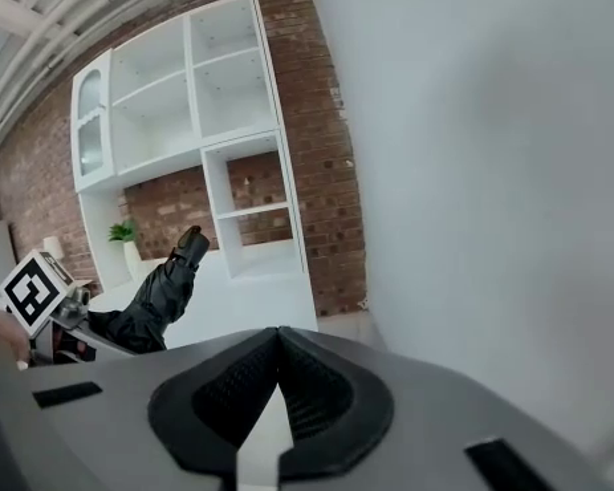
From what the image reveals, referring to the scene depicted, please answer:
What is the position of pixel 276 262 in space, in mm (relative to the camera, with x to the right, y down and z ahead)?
(-126, 70, 829)

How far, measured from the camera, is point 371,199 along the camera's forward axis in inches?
32.86

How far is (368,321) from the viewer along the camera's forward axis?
1112mm

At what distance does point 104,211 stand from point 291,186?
986 mm

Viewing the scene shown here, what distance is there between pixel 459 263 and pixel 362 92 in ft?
2.18

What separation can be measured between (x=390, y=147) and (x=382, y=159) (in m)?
0.08

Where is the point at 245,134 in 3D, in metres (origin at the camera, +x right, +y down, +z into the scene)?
(-0.196, -0.370, 0.587)

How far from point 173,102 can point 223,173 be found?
0.45 metres

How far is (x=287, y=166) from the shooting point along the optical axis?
24.39 inches

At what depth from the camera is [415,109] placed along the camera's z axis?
0.41m

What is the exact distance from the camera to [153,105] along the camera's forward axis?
62.0 centimetres

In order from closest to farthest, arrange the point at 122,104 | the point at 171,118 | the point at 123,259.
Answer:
the point at 122,104 < the point at 171,118 < the point at 123,259

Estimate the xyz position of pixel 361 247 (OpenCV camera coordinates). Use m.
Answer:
(0.282, 0.012, 1.041)

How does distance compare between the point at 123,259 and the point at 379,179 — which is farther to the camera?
the point at 123,259

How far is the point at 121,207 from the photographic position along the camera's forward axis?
863mm

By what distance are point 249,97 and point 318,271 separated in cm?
92.0

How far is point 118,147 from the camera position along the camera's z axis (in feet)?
1.84

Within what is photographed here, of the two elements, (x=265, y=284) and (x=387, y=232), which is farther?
(x=387, y=232)

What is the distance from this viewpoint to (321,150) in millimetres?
905

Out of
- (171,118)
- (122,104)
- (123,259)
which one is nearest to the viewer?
(122,104)

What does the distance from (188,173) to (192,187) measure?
0.08 meters

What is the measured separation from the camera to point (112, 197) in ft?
2.51
